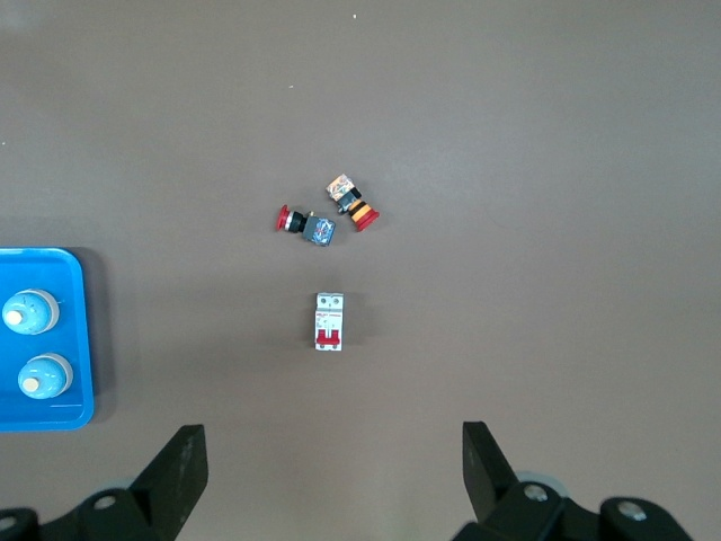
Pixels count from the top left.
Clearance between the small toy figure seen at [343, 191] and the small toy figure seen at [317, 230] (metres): 0.018
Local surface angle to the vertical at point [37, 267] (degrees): 88
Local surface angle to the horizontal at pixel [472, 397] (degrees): 0
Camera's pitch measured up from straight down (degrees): 7
